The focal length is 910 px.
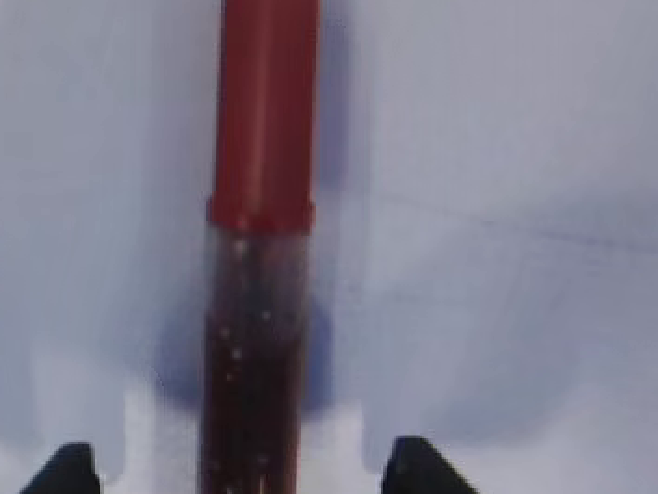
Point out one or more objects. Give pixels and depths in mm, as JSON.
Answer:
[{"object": "red glue tube", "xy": [251, 478], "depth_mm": 122}]

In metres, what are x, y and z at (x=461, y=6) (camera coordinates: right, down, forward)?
(0.017, -0.030, 0.118)

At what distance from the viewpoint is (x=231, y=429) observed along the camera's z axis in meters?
0.120

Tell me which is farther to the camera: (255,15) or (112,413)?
(112,413)

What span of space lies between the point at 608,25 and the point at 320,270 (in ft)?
0.157

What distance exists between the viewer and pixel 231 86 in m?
0.109

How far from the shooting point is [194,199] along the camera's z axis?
0.403 ft

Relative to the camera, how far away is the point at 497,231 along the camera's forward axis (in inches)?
4.99

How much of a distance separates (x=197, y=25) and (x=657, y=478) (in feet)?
0.304

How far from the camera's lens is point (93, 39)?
0.382ft

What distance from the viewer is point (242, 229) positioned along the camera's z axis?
0.370ft

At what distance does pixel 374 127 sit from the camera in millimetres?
122

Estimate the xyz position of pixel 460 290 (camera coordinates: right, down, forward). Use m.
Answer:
(0.018, 0.006, 0.129)

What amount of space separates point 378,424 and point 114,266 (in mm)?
45

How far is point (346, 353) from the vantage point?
5.15 inches
